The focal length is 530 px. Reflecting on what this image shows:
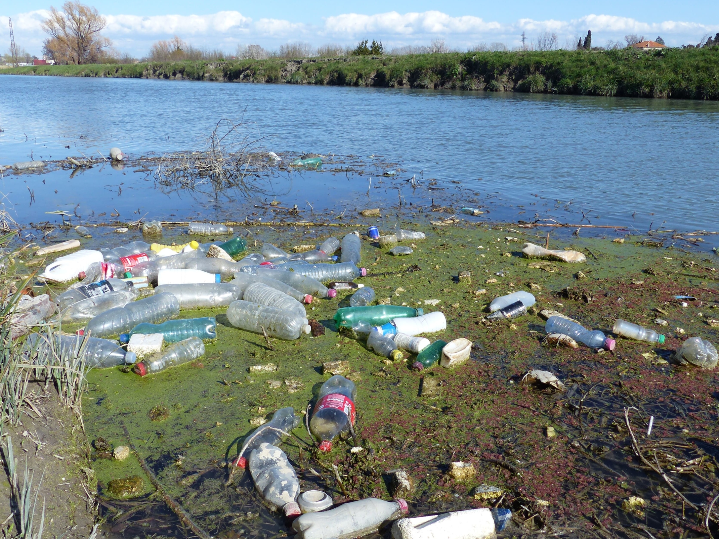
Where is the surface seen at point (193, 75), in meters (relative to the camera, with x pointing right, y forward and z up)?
(-15.01, 47.75, 17.43)

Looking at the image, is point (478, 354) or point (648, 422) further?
point (478, 354)

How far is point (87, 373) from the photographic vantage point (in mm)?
3328

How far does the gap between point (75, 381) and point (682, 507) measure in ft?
10.2

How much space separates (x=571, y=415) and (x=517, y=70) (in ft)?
98.6

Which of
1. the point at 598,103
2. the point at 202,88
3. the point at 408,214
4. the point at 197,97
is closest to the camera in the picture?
the point at 408,214

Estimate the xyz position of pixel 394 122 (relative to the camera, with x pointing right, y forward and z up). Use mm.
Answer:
(1133, 17504, 4803)

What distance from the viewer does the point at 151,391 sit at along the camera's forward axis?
3315 millimetres

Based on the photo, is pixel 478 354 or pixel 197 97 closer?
pixel 478 354

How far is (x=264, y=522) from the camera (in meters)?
2.29

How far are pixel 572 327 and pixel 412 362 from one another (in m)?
1.33

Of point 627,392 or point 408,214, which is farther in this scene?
point 408,214

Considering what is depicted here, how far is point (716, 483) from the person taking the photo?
2.61 metres

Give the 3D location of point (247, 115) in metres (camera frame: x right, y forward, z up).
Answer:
(-4.08, 19.35, 5.61)

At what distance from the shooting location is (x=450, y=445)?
9.36 feet

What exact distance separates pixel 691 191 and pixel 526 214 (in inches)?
129

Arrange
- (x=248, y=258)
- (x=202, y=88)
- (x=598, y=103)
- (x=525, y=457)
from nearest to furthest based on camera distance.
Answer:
(x=525, y=457)
(x=248, y=258)
(x=598, y=103)
(x=202, y=88)

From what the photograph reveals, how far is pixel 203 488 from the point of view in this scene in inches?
97.4

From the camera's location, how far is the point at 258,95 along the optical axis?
2808cm

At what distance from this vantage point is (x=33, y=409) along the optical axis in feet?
8.52

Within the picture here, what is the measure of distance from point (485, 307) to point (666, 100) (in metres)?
22.9

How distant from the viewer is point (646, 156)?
1160 centimetres

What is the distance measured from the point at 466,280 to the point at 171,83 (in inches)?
1682
